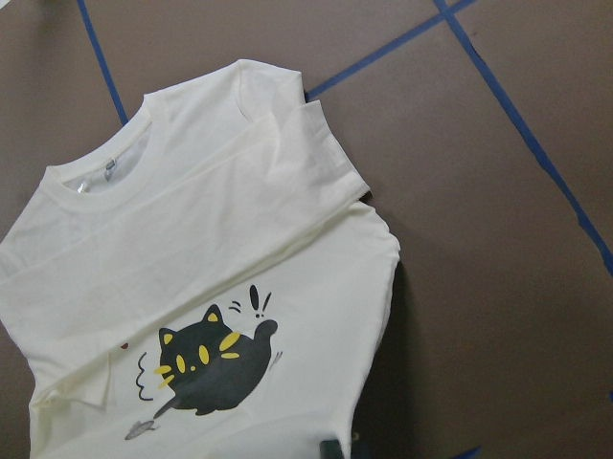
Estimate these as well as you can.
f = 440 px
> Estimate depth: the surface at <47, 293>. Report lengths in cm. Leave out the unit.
55.2
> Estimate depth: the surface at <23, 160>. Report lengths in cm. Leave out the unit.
60.7
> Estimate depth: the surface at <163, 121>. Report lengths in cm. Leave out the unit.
55.3
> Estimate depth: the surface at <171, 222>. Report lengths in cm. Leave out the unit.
52.0
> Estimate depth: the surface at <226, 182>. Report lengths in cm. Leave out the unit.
51.1
